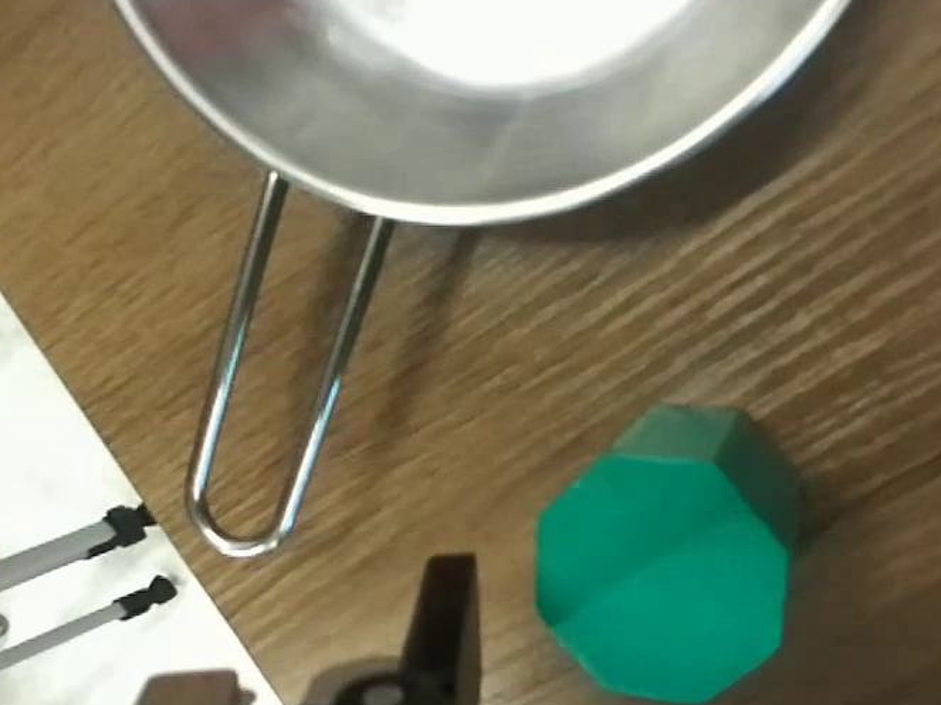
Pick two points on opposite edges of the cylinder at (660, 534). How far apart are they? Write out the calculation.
Actual size ≈ 4.0 cm
Endpoints: (592, 461), (772, 654)
Size in the image = √((772 - 592)² + (654 - 461)²) = 264 px
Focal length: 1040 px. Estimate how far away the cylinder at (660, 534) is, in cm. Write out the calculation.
Distance from the camera = focal length × actual size / size in the image = 1040 × 4.0 / 264 = 15.8 cm
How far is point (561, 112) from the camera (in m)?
0.18
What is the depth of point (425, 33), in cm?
18.9
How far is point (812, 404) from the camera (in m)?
0.19
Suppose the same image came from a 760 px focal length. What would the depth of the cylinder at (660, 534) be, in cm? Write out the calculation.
Distance from the camera = focal length × actual size / size in the image = 760 × 4.0 / 264 = 11.5 cm
